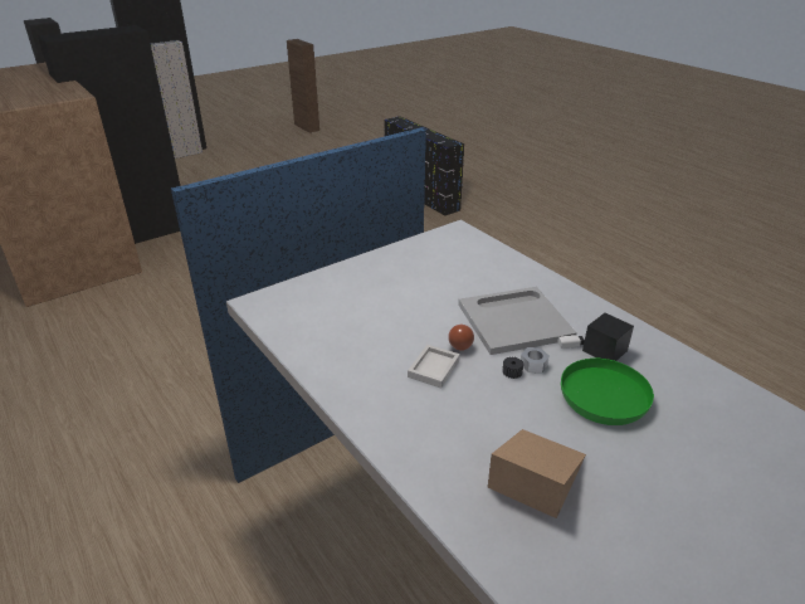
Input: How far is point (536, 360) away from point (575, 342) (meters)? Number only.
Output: 0.09
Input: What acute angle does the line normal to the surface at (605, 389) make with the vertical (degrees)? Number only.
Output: 0
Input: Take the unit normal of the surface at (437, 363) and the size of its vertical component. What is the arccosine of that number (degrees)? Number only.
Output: 1
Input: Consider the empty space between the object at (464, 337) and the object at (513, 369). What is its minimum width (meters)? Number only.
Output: 0.06
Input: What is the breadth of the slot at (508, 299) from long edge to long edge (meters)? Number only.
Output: 0.03
